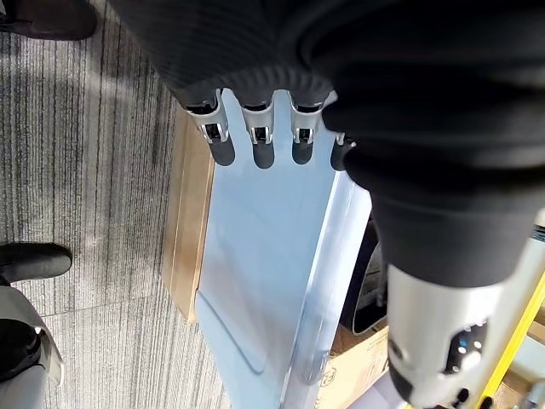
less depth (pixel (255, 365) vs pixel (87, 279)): pixel (255, 365)
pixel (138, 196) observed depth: 60.5 cm
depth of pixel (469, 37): 4.1 cm
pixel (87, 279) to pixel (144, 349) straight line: 26.8 cm
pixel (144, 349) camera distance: 73.4 cm
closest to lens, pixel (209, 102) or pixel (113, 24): pixel (209, 102)
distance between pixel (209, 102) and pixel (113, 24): 56.2 cm
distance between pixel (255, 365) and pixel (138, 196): 45.8 cm
